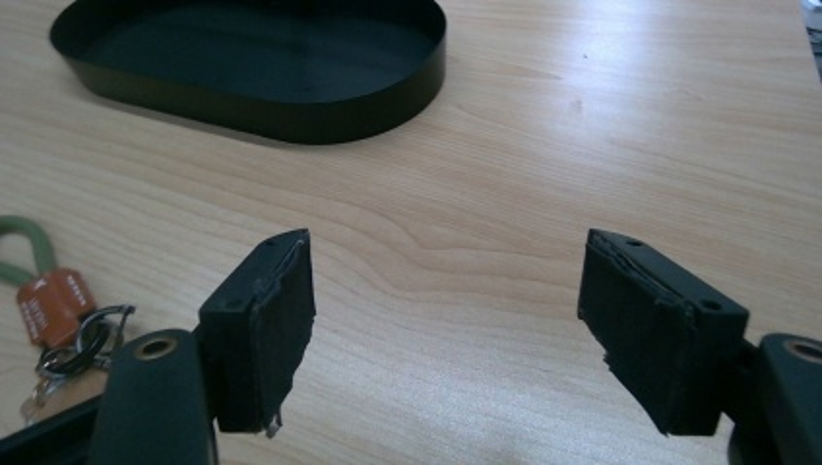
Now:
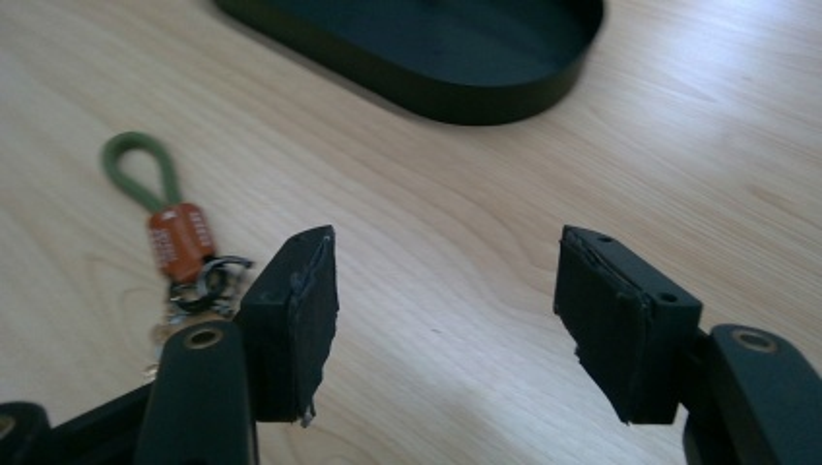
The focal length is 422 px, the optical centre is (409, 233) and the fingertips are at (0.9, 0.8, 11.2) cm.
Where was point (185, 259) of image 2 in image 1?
[60, 322]
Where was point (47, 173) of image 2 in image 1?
out of view
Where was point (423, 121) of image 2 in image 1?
[303, 147]
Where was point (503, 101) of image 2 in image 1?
[372, 110]
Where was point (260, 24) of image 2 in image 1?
[135, 97]
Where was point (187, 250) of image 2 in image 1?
[62, 314]
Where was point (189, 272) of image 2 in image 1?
[65, 335]
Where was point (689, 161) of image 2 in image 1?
[550, 129]
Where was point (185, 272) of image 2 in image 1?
[60, 336]
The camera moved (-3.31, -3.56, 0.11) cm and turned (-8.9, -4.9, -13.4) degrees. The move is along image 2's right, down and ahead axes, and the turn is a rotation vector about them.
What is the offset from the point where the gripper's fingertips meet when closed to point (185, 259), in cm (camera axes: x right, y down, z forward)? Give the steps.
Same point in image 1: (60, 322)
Lens distortion: small
Corrected for the turn = (60, 322) rotated by (8.9, 4.9, 13.4) degrees = (116, 179)
Parallax in y = 179 - 259 = -80 px
Pixels from centre = 179 - 233 = -54 px
Depth = (focal length * move down - pixels from centre * move ahead) / parallax = (422 * (-3.56) - (-54) * 0.11) / (-80) = (-1502.32 - (-5.94)) / (-80) = -1496.38 / (-80) = 18.7 cm
Right of the camera = (x - centre x) * depth / focal length = (185 - 409) * 18.7 / 422 = -9.9 cm
Down from the camera = (y - centre y) * depth / focal length = (259 - 233) * 18.7 / 422 = 1.2 cm
From the fingertips = (right, down, depth) - fingertips = (-9.9, 1.2, 18.7) - (0.9, 0.8, 11.2) = (-10.8, 0.4, 7.5) cm
If I closed now, would that point be between the fingertips? no
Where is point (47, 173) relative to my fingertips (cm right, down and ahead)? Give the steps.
Same point in image 1: out of view, so can't triangulate
Depth by eye ≈ 22.5 cm
Right of the camera ≈ -19.5 cm
Down from the camera ≈ -3.2 cm
From the fingertips = (right, down, depth) - fingertips = (-19.5, -3.2, 22.5) - (0.9, 0.8, 11.2) = (-20.4, -4.0, 11.3) cm
If I closed now, would that point be between the fingertips? no
